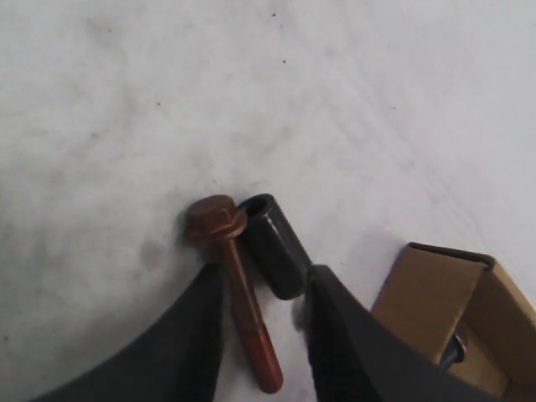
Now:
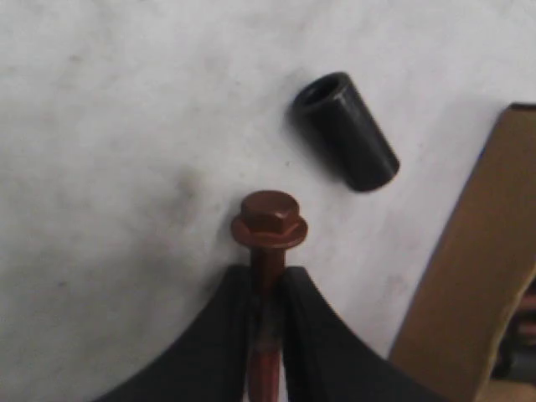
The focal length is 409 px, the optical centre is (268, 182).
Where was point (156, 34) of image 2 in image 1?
[162, 132]
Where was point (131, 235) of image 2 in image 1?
[91, 295]
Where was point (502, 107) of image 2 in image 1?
[402, 245]
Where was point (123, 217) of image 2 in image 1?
[90, 276]
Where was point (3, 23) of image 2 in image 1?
[49, 96]
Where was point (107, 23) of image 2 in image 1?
[129, 115]
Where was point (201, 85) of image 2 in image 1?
[186, 176]
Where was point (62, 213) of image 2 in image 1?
[38, 261]
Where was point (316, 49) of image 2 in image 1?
[275, 169]
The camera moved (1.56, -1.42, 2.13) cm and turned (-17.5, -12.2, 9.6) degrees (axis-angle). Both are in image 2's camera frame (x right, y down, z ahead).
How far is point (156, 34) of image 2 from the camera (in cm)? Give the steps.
Match in image 1: (162, 132)
Lens distortion: small
Corrected for the turn = (162, 132) rotated by (17.5, 12.2, -9.6) degrees = (229, 13)
Parallax in x = 229 - 156 = 73 px
Pixels from centre = 229 - 268 = -39 px
Depth = (focal length × move right - pixels from centre × move ahead) / parallax = (409 × 1.56 - (-39) × 2.13) / 73 = (638.04 - (-83.07)) / 73 = 721.11 / 73 = 9.9 cm
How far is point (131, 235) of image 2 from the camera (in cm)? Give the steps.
Match in image 1: (91, 295)
Lens distortion: small
Corrected for the turn = (91, 295) rotated by (17.5, 12.2, -9.6) degrees = (201, 183)
Parallax in x = 201 - 131 = 70 px
Pixels from centre = 201 - 268 = -67 px
Depth = (focal length × move right - pixels from centre × move ahead) / parallax = (409 × 1.56 - (-67) × 2.13) / 70 = (638.04 - (-142.71)) / 70 = 780.75 / 70 = 11.2 cm
